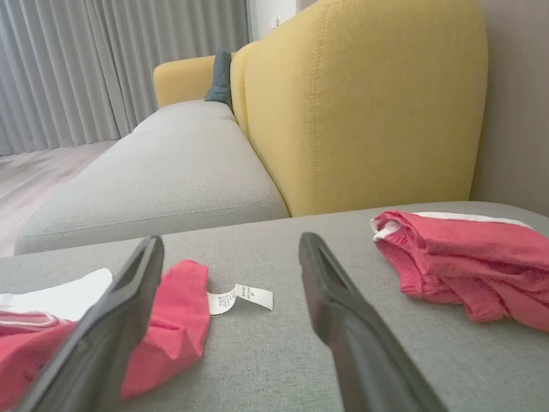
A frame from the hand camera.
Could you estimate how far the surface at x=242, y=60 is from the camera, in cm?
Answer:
~170.8 centimetres
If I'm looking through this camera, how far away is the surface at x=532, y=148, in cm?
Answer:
~55.5 centimetres
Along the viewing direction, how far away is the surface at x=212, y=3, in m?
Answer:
~3.428 metres
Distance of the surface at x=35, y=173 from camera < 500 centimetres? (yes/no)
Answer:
yes
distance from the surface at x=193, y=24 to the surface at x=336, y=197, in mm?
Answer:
~3536 millimetres
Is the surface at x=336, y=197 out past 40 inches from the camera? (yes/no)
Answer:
no
